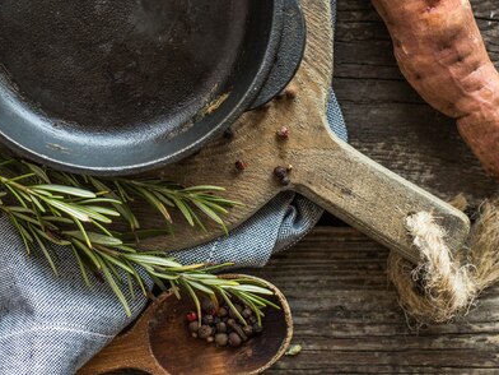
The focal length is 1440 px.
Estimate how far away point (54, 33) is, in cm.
71.5
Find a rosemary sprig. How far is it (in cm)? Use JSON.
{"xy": [80, 213], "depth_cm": 67.8}
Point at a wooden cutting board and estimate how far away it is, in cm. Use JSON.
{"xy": [259, 138], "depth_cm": 71.5}
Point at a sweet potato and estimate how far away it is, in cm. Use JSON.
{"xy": [425, 9], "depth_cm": 71.9}
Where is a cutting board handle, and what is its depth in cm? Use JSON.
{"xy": [368, 193], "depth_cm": 70.8}
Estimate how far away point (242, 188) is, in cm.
71.5
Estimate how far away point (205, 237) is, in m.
0.716
